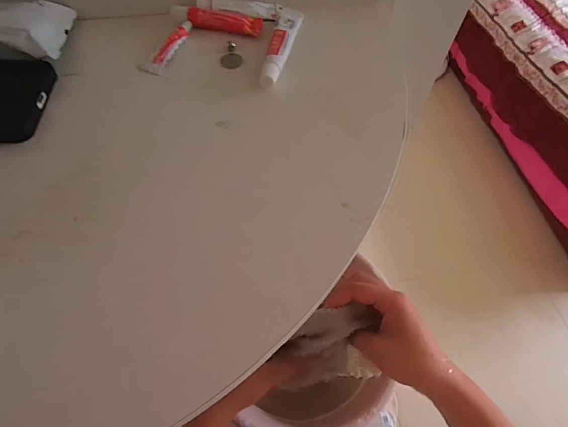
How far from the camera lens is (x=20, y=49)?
262 mm

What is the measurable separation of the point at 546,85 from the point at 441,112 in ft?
1.679

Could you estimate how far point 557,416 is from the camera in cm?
131.8

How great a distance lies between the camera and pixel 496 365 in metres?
1.397

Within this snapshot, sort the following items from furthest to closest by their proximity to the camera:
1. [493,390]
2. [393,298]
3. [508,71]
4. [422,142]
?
[422,142]
[508,71]
[493,390]
[393,298]

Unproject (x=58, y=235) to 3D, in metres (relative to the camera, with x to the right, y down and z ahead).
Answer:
(-0.139, 0.014, 0.212)

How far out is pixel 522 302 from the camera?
1.509 meters

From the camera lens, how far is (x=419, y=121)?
2.044 meters

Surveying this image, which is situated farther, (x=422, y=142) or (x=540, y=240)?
(x=422, y=142)

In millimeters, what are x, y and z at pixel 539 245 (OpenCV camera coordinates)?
(1222, 153, 1641)

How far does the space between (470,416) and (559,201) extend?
170.1 centimetres

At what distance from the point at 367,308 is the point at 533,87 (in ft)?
6.139

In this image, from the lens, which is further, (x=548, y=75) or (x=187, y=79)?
(x=548, y=75)

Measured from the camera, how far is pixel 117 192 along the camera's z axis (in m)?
0.229

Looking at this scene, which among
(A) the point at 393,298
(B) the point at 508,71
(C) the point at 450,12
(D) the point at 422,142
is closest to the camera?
(A) the point at 393,298

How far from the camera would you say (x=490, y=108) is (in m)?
1.938

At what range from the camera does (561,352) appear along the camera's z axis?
140.8cm

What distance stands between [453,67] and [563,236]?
1.283 m

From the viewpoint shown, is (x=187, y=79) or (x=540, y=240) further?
(x=540, y=240)

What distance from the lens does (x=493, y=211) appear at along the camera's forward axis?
180.5cm

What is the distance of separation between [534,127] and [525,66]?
30.0 cm

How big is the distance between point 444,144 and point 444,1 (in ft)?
5.808

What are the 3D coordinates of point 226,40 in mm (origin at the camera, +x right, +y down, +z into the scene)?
(-50, -152, 301)
